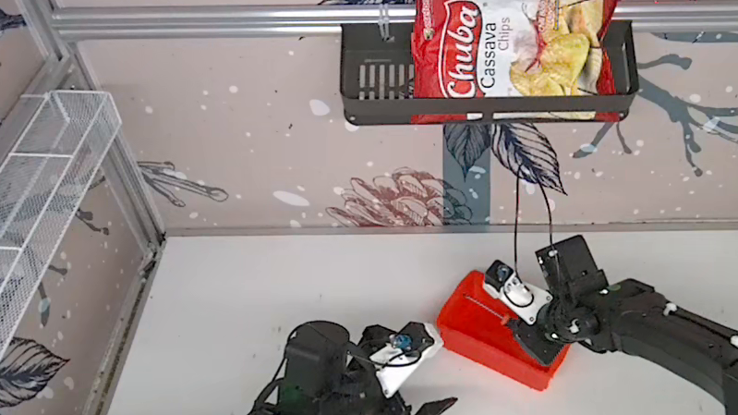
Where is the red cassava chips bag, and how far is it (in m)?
(471, 40), 0.891 m
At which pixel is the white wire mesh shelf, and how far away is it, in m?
(25, 204), 0.837 m
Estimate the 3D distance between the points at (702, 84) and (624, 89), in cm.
20.6
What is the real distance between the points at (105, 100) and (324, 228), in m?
0.46
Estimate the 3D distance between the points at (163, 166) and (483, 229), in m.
0.58
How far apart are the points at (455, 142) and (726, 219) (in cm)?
54.3
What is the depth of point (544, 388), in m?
1.01
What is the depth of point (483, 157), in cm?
117.1
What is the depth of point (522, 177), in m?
1.21
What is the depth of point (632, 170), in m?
1.19
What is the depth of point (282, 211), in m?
1.25
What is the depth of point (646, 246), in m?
1.26
